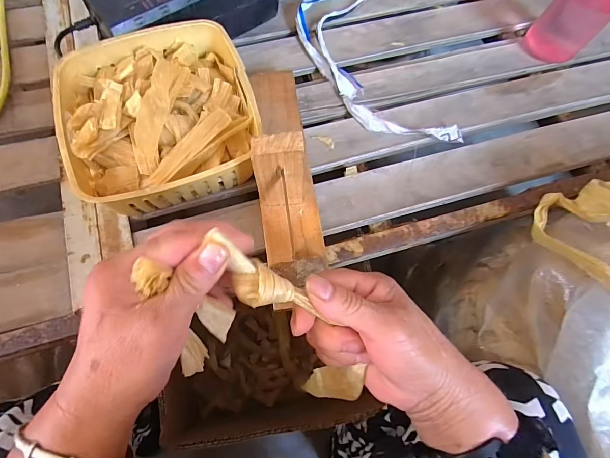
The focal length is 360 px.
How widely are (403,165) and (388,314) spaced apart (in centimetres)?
24.2

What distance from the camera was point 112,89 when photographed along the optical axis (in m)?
0.345

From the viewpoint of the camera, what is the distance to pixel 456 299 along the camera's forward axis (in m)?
0.491

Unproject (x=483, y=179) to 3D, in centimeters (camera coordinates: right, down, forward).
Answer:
(20.1, -5.7, 42.8)

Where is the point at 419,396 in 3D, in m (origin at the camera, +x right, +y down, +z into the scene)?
(0.073, 0.109, 0.241)

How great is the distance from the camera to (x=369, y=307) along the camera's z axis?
0.225 meters

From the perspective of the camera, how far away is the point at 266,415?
0.622 metres

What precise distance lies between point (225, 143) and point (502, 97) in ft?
1.194

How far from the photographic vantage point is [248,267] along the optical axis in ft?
0.699

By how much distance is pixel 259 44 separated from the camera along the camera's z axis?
47.4cm

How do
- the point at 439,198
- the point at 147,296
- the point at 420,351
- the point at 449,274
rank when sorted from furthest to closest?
1. the point at 449,274
2. the point at 439,198
3. the point at 420,351
4. the point at 147,296

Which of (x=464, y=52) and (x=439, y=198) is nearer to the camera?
(x=439, y=198)

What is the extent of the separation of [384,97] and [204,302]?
1.170 feet

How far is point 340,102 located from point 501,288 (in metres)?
0.280

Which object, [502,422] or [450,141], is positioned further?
[450,141]

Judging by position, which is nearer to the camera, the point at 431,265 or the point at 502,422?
the point at 502,422

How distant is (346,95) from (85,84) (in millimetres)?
300

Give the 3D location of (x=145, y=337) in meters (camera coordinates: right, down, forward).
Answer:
(-0.082, 0.055, 0.177)

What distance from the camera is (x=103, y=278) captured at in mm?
182

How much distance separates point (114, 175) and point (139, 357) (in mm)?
215

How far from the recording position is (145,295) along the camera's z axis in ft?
0.601

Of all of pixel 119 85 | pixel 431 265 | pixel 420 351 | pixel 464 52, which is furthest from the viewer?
pixel 431 265

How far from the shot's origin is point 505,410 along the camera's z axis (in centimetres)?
24.5
